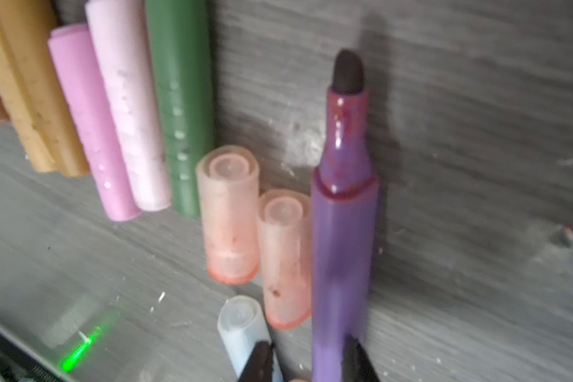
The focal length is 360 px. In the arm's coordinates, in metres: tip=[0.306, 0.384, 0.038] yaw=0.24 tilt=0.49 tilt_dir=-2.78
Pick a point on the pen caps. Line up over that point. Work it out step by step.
Pen caps: pixel (122, 95)
Where the gripper would land: (317, 338)
Error right in the image ≈ -0.054 m
Error up in the image ≈ 0.056 m
Image right, in the arm's axes = (cos(yaw), sin(yaw)) = (cos(0.24), sin(0.24)) = (0.971, 0.238)
Image up, in the arm's axes = (-sin(yaw), cos(yaw)) = (-0.238, 0.971)
Move = error right · image right + error up · image up = -0.054 · (0.971, 0.238) + 0.056 · (-0.238, 0.971) = (-0.066, 0.042) m
Target = tip + move = (0.306, 0.384) + (-0.066, 0.042) = (0.240, 0.426) m
Length of the move = √((-0.066)² + 0.042²) = 0.078 m
Lined up already (within 0.02 m)? 0.078 ≥ 0.02, so no
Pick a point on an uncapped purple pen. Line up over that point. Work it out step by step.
Uncapped purple pen: pixel (342, 263)
Where the gripper would land: (317, 338)
Error right in the image ≈ 0.006 m
Error up in the image ≈ 0.028 m
Image right, in the arm's axes = (cos(yaw), sin(yaw)) = (cos(0.24), sin(0.24)) = (0.971, 0.238)
Image up, in the arm's axes = (-sin(yaw), cos(yaw)) = (-0.238, 0.971)
Move = error right · image right + error up · image up = 0.006 · (0.971, 0.238) + 0.028 · (-0.238, 0.971) = (-0.001, 0.029) m
Target = tip + move = (0.306, 0.384) + (-0.001, 0.029) = (0.305, 0.413) m
Length of the move = √((-0.001)² + 0.029²) = 0.029 m
Lined up already (within 0.02 m)? 0.029 ≥ 0.02, so no
